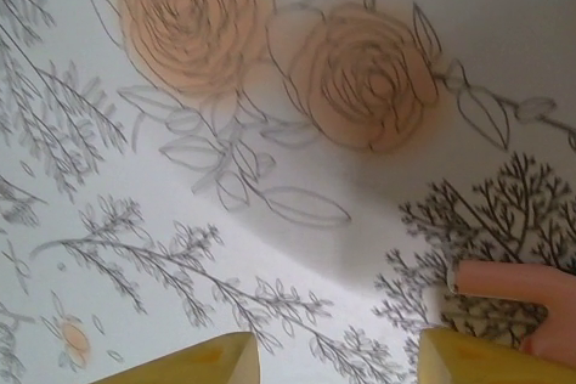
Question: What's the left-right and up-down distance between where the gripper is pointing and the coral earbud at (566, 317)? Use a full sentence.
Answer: For a straight-on approach to the coral earbud at (566, 317), shift the end effector 0.038 meters right and 0.016 meters up.

